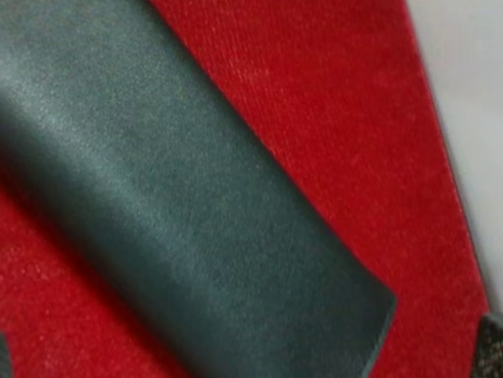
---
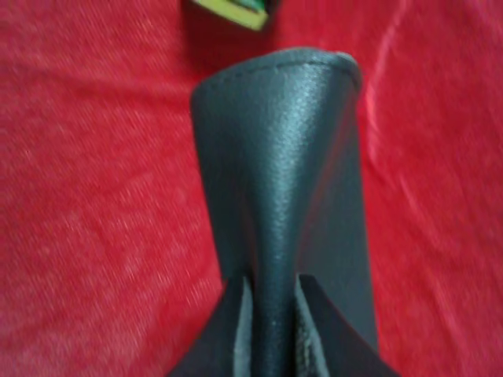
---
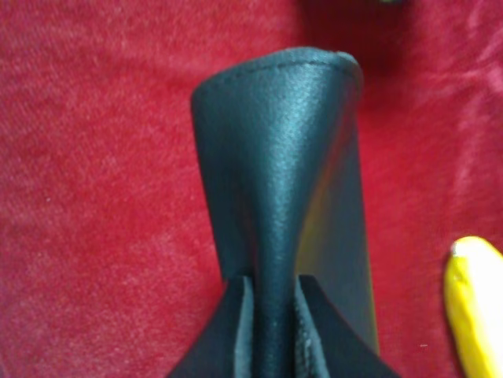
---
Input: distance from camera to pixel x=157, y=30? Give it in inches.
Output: 9.8 inches.
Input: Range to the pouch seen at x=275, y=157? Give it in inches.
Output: 4.3 inches.
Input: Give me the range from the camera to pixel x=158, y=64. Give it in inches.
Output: 9.8 inches.
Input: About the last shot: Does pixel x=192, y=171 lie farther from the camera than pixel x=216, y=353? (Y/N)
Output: Y.
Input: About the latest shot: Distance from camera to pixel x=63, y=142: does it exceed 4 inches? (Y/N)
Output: Y.
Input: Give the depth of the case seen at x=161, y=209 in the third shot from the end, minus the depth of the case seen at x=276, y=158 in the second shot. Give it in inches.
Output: 2.5 inches.
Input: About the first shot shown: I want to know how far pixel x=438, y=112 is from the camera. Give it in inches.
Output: 10.0 inches.
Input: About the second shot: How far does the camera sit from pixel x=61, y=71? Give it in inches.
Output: 12.1 inches.
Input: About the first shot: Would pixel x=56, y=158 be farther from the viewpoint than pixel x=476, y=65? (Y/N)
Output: N.
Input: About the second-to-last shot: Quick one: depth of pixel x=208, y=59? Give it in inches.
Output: 12.9 inches.
